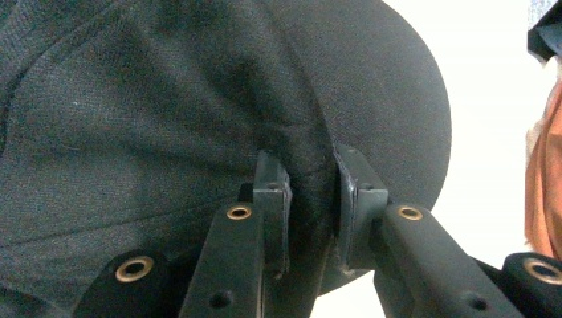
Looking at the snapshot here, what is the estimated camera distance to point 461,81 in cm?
34.1

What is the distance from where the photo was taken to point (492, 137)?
1.101ft

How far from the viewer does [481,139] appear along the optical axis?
0.338 meters

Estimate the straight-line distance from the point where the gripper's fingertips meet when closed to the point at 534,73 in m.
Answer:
0.421

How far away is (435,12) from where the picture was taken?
34.5 centimetres

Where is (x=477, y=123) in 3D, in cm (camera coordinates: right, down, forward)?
(23.3, -4.2, 33.9)

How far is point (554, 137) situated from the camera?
13.30 inches

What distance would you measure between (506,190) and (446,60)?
169 mm

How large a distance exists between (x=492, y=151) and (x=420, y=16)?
18.3 centimetres

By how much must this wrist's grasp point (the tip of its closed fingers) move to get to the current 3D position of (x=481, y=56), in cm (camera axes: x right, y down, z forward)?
(22.6, -12.9, 22.2)

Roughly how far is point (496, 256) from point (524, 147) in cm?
13.2

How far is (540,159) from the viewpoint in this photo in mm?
345

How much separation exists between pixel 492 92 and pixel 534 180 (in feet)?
0.399

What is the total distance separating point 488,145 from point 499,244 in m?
0.119

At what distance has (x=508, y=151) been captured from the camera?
332 millimetres

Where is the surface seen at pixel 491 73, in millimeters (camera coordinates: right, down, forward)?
(246, -100, 334)

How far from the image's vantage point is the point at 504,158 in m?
0.333

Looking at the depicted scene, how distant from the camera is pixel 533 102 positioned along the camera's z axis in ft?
1.191

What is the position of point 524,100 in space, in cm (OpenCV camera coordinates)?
(28.0, -6.8, 32.9)

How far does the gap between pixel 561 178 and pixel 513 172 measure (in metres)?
0.052

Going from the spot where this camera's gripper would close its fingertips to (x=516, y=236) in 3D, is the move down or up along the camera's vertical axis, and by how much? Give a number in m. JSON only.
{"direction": "down", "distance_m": 0.083}
